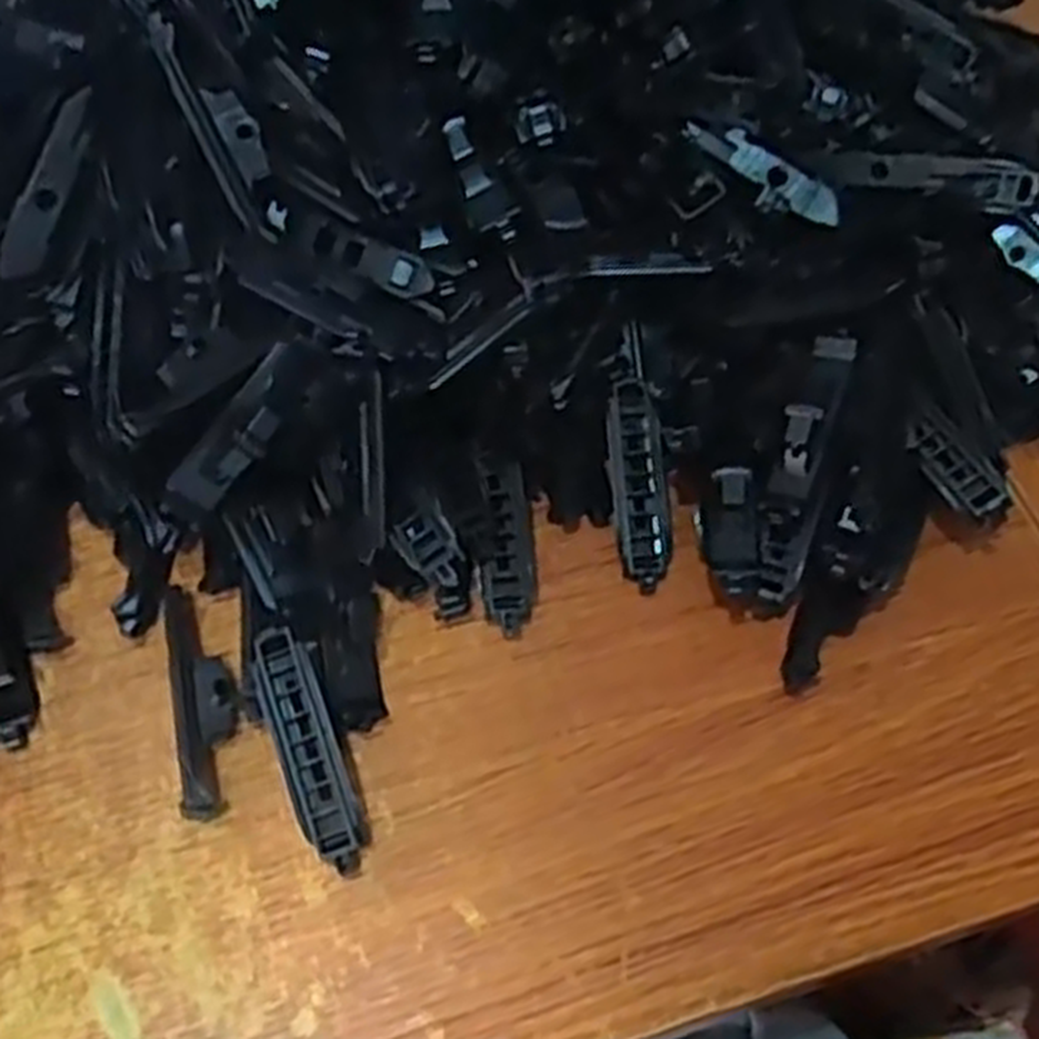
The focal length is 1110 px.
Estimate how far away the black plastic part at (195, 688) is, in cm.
37.1
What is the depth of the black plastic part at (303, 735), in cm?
35.4
